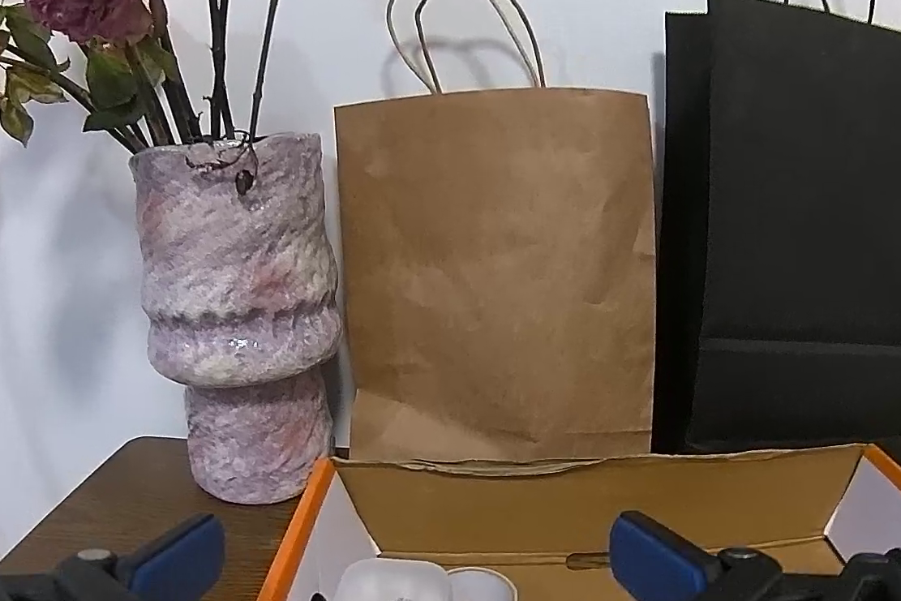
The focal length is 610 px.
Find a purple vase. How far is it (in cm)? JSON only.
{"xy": [236, 322], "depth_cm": 34.1}
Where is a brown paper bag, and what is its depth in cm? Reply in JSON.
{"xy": [495, 273], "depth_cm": 36.6}
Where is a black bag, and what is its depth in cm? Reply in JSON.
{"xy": [836, 233], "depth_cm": 28.0}
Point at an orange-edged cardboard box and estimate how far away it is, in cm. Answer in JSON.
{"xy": [593, 500], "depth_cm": 31.8}
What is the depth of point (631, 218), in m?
0.348
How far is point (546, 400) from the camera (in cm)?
37.4
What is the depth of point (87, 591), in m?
0.077
